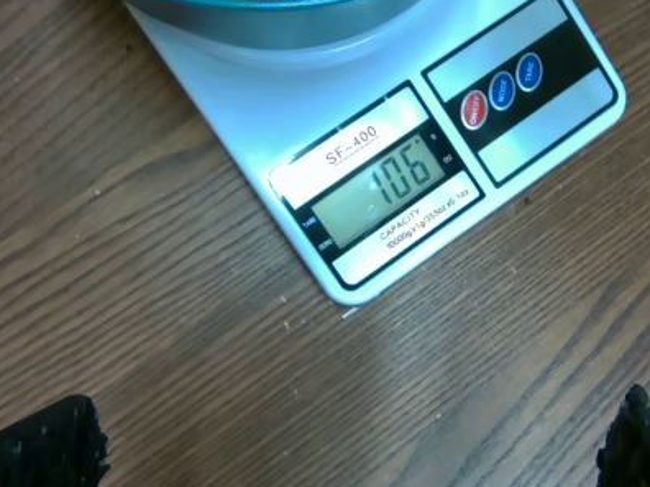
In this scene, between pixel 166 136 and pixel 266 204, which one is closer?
pixel 266 204

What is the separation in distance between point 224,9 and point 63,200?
5.22 inches

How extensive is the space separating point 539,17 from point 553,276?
0.356 ft

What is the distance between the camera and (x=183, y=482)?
215mm

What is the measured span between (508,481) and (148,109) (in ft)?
0.708

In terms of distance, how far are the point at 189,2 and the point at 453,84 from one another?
11.8cm

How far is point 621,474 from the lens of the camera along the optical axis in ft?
0.305

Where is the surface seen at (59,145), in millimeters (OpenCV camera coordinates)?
(-108, -41, 226)

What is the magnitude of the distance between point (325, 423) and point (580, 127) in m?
0.161

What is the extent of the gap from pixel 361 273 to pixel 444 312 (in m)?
0.042

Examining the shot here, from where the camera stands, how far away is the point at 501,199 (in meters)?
0.211

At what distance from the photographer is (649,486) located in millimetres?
83

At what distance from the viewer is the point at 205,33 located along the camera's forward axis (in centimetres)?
16.0

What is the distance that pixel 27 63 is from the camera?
9.02 inches

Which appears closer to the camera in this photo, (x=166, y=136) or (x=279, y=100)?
(x=279, y=100)

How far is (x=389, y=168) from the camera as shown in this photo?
208 mm

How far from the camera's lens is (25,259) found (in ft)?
0.729

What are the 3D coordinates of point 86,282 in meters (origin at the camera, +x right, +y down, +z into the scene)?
(-0.096, 0.016, 0.222)

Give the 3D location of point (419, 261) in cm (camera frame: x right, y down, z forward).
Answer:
(3.8, 0.7, 20.9)

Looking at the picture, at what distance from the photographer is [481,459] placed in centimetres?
21.7
